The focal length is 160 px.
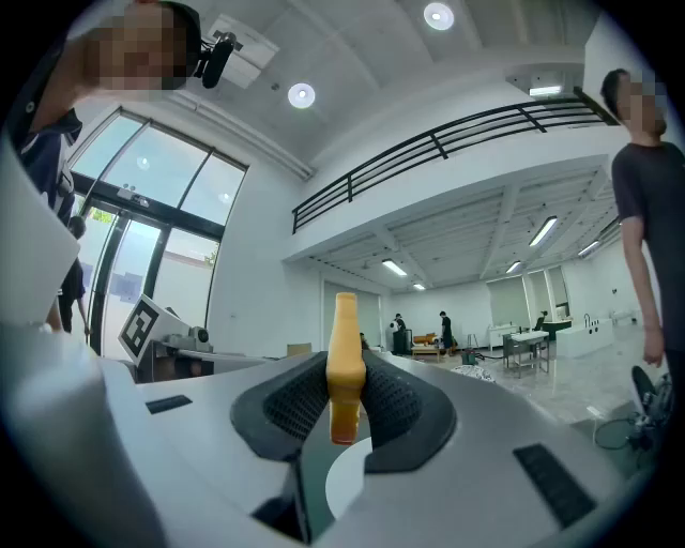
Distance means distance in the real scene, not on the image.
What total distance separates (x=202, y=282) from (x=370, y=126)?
14.546 ft

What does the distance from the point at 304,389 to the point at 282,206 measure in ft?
12.869

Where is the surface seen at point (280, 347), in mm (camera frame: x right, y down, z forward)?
(-1178, 1391, 2737)

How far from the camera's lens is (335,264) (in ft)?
13.551

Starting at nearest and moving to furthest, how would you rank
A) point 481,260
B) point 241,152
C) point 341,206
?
point 341,206 < point 241,152 < point 481,260

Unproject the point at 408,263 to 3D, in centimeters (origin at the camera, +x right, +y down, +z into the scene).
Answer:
(160.8, -22.3, 388.9)

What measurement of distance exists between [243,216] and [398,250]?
3039 mm

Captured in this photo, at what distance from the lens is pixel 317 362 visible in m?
0.087

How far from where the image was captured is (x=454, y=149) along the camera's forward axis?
5.209 ft

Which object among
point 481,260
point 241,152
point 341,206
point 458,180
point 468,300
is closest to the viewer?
point 458,180

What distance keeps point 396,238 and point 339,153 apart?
248.4cm

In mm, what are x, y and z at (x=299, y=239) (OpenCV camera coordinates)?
(-855, -635, 2961)

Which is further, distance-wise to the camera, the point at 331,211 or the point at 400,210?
the point at 331,211

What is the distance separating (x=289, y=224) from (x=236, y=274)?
1.646 metres

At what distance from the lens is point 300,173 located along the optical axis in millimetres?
3773

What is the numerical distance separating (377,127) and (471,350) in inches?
238.08

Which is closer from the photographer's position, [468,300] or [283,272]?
[283,272]

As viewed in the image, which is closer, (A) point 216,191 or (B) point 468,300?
(A) point 216,191

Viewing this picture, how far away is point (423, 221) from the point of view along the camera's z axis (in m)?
2.366

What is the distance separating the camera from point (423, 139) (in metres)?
1.909

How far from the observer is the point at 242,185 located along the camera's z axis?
273.2 centimetres

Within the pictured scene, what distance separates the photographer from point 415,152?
1.955 metres

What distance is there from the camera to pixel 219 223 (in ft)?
8.177
